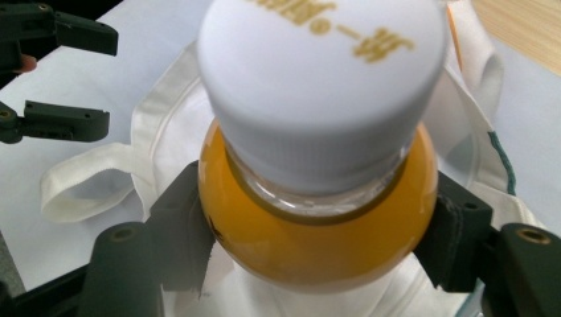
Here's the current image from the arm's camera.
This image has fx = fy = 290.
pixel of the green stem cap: green stem cap not visible
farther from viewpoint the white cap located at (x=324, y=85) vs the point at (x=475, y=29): the point at (x=475, y=29)
